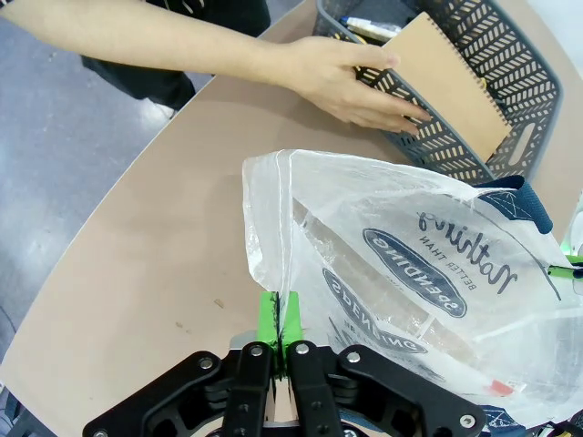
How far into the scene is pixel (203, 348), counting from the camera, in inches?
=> About 15.1 inches.
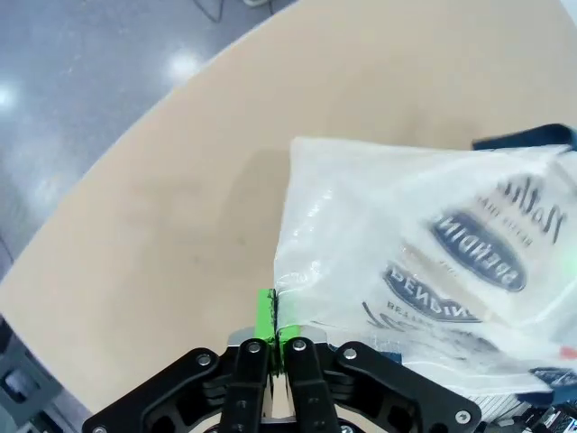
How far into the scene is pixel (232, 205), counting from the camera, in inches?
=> About 14.7 inches.
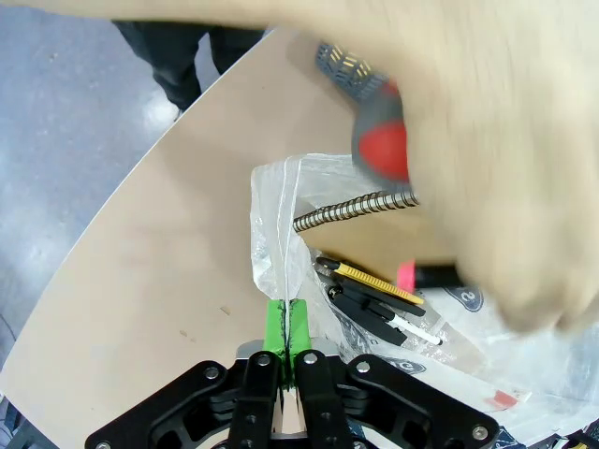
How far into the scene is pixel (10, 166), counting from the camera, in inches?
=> About 44.0 inches.
